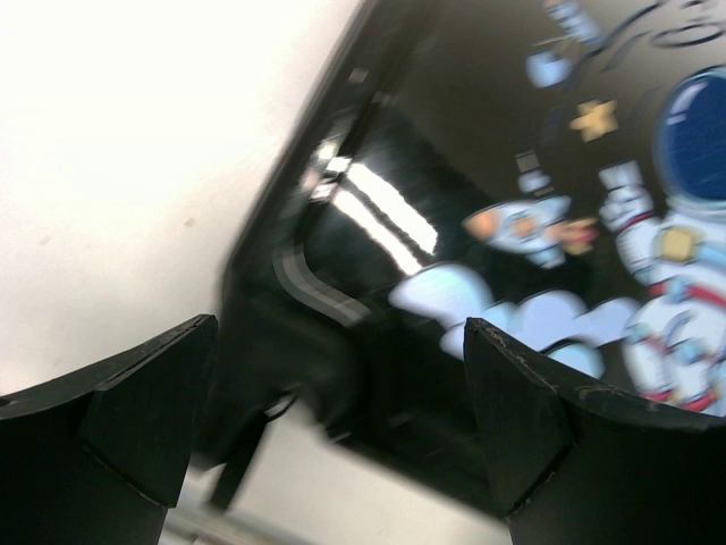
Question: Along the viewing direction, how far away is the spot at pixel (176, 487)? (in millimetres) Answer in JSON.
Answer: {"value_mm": 118}

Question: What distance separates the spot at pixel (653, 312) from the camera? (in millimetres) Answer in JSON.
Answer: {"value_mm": 208}

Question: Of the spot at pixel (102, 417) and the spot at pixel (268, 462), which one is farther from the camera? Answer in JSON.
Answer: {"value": "spot at pixel (268, 462)"}

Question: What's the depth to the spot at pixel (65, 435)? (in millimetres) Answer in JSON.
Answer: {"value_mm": 74}

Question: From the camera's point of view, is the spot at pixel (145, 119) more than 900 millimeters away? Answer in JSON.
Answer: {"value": false}

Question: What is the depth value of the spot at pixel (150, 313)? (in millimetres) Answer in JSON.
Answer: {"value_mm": 388}

